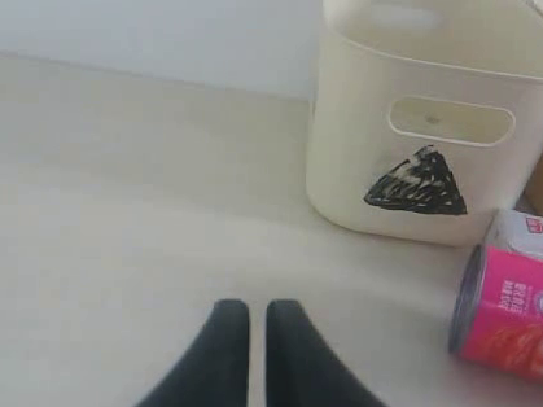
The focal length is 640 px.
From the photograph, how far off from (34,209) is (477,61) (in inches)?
16.04

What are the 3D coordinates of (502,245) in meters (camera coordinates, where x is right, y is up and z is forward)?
(0.152, -0.028, 0.426)

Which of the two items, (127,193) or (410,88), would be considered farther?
(127,193)

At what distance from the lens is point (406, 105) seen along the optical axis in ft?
1.371

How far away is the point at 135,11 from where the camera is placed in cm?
64.0

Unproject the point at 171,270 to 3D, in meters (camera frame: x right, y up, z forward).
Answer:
(-0.064, -0.043, 0.410)

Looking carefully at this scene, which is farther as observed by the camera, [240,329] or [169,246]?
[169,246]

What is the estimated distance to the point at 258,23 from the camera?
2.092 ft

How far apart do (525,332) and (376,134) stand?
0.497ft

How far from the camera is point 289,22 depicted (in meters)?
0.635

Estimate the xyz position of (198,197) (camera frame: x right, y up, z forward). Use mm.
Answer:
(-56, 4, 486)

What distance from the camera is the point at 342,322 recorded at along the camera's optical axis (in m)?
0.390

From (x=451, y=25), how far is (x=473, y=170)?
23.8 centimetres

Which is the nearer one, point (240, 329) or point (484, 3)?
point (240, 329)

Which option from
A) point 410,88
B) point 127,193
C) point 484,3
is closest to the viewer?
point 410,88

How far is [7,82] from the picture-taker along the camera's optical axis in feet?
2.009

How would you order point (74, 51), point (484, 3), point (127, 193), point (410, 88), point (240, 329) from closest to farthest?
point (240, 329) < point (410, 88) < point (127, 193) < point (484, 3) < point (74, 51)

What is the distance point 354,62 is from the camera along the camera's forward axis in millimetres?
400

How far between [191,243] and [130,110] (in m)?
0.212

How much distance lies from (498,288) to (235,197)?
21.4cm

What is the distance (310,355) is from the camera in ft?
0.301

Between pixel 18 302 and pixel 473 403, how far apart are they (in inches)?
10.24

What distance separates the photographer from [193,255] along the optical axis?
42.4 centimetres
